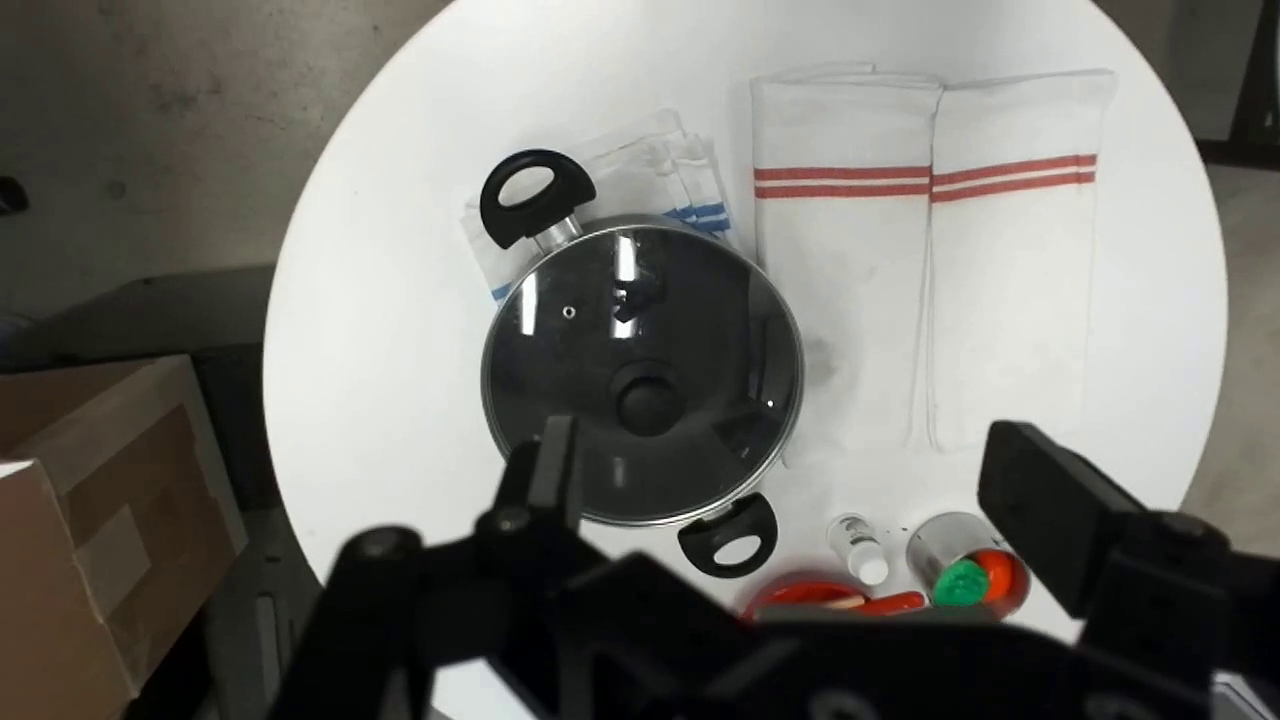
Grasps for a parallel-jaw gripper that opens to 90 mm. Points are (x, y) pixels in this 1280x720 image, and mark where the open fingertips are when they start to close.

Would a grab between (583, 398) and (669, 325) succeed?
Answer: No

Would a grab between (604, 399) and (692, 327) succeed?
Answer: No

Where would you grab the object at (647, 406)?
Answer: [[593, 380], [703, 401]]

